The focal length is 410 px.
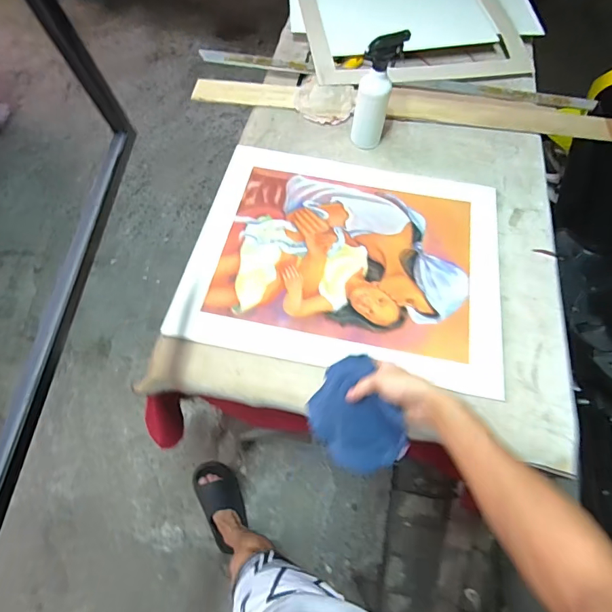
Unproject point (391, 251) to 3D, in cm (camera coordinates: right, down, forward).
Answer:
(17.2, -10.9, 82.4)

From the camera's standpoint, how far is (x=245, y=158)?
93.6 centimetres

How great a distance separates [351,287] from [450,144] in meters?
0.497

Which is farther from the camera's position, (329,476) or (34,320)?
(34,320)

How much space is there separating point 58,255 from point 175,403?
47.49 inches

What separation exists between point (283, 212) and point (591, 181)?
1117mm

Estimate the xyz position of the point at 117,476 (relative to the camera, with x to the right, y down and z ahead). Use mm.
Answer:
(-610, 553, 1335)

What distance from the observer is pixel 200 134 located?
6.940ft

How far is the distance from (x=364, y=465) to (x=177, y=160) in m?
1.910

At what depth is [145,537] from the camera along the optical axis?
1235 mm

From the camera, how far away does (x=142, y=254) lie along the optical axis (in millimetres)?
1743

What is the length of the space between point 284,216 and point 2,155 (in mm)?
1962

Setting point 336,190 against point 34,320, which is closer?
point 336,190

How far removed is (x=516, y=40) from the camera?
1.151 metres

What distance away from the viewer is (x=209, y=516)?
3.867 ft

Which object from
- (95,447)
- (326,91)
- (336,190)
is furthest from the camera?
(95,447)

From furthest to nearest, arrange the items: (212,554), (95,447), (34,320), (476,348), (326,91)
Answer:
(34,320) > (95,447) > (212,554) > (326,91) > (476,348)

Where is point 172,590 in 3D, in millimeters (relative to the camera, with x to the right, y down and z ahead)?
(-385, 822, 1191)

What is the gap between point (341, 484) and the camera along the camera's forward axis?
1318mm

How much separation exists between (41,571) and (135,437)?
0.421m

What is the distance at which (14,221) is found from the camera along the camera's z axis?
181.2cm

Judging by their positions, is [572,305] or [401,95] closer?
[401,95]

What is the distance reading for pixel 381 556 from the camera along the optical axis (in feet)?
3.970
